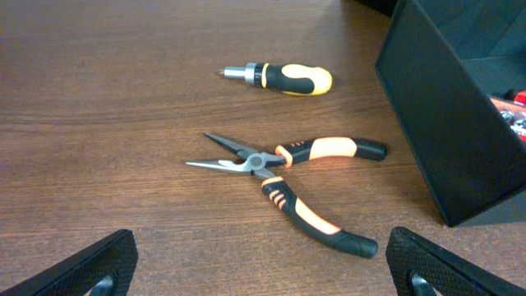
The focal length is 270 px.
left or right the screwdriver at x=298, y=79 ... right
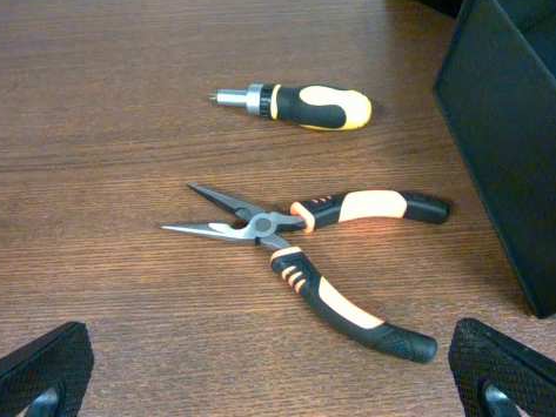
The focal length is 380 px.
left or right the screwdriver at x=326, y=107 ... right
